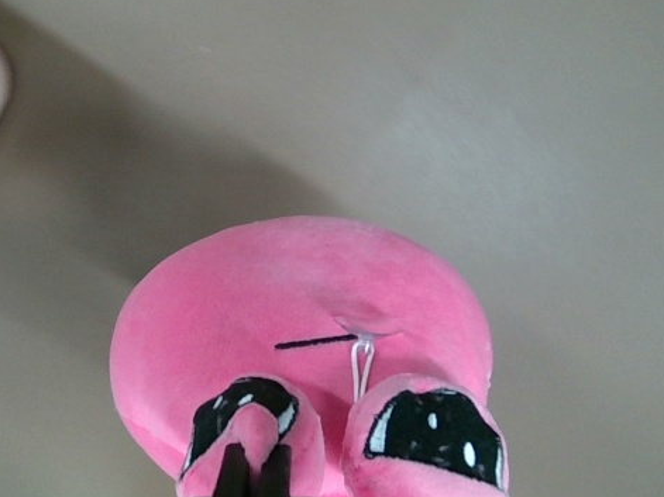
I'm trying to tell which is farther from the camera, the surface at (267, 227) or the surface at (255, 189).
the surface at (255, 189)

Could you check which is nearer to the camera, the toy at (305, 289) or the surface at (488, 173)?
the toy at (305, 289)

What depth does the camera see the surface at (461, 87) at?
approximately 50.7 cm

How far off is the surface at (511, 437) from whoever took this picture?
approximately 58.4 cm

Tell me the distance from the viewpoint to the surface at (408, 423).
approximately 17.5 cm

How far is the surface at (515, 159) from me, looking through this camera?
approximately 52.0 cm

